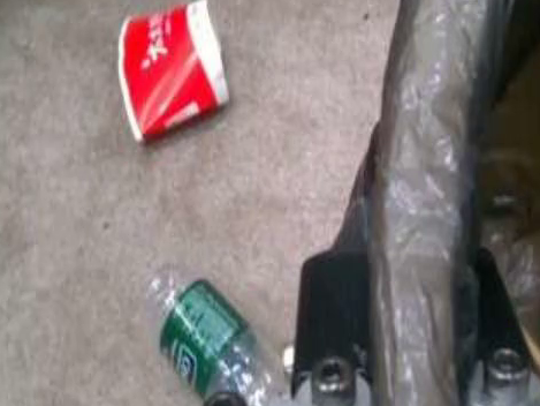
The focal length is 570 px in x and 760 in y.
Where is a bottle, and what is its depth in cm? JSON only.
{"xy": [207, 339], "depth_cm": 44.6}
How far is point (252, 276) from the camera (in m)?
0.539
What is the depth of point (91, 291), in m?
0.526
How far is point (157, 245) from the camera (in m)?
0.556
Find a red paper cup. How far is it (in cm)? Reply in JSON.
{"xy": [168, 53], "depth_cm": 61.8}
